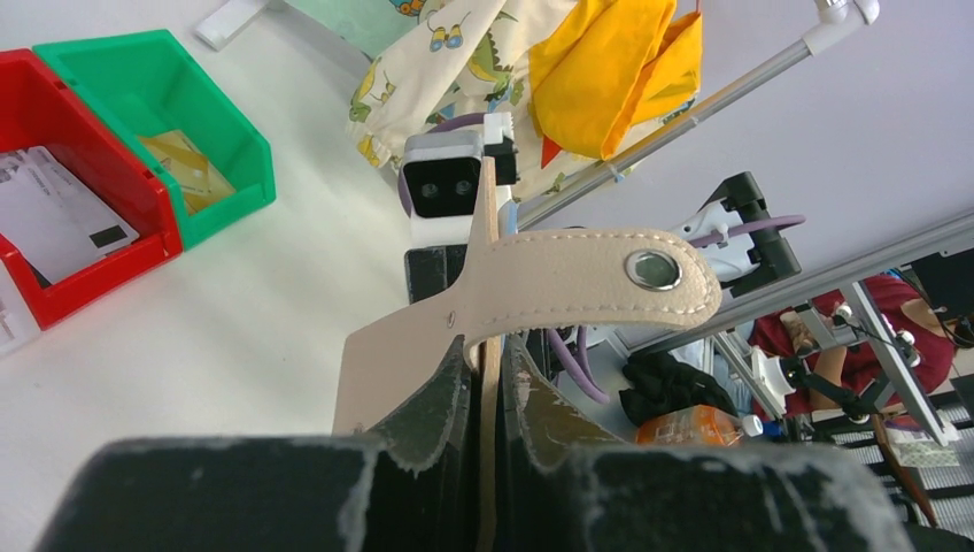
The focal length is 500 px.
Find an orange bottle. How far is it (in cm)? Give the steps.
Position in the image: (698, 424)
Endpoints: (645, 424), (761, 426)
Size in the image = √((761 − 645)² + (426 − 424)²) = 116 px
Physical size ≈ 18.7 cm
Distance from the camera = focal length × physical size ÷ size in the image = 500 × 18.7 ÷ 116 = 80.6 cm
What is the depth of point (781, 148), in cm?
75.4
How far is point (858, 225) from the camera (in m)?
0.77
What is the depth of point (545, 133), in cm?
61.4
